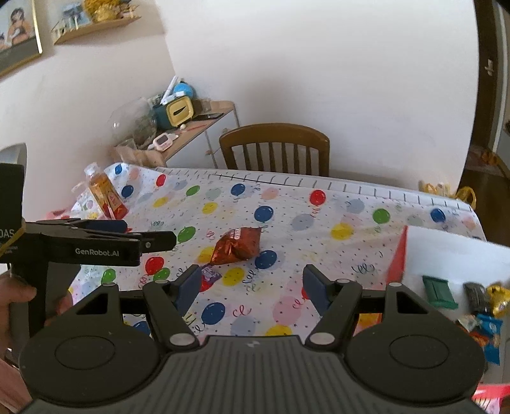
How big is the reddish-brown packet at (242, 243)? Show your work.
Actual span ≈ 8.2 cm
Edge pixels: (214, 249), (259, 241)
Span in pixels = √((259 − 214)² + (249 − 241)²) = 46 px
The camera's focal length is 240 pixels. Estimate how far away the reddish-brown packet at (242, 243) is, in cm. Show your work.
Depth = focal length × actual span ÷ span in pixels = 240 × 8.2 ÷ 46 = 42.8 cm
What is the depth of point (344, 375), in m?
0.041
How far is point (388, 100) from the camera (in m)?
0.883
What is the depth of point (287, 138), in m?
0.860
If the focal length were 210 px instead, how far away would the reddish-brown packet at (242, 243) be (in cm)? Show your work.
Depth = focal length × actual span ÷ span in pixels = 210 × 8.2 ÷ 46 = 37.4 cm
